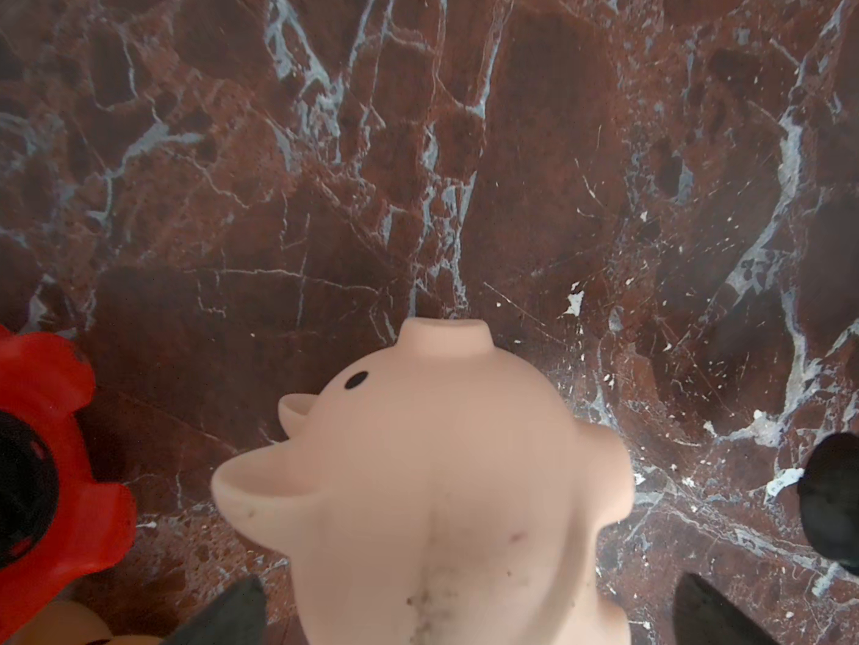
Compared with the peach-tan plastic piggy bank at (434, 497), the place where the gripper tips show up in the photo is lower.
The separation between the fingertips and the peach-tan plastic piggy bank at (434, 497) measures 2.2 centimeters.
